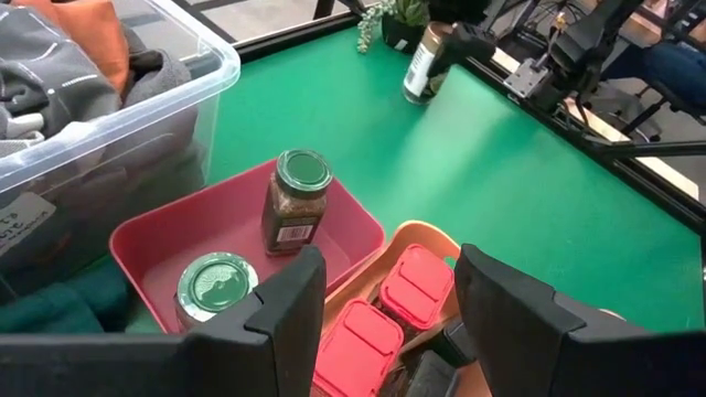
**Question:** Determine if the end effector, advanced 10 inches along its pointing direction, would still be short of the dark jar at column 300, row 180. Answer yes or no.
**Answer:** no

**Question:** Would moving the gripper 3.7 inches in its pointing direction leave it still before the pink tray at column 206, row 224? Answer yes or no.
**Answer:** yes

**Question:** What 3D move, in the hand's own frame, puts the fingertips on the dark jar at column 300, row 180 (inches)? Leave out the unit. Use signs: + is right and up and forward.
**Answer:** -2.1, -0.9, 6.5

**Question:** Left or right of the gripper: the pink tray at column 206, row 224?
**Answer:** left

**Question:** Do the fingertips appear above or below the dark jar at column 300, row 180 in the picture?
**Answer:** below

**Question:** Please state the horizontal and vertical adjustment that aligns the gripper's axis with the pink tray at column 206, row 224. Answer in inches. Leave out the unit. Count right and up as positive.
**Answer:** -5.7, -2.9

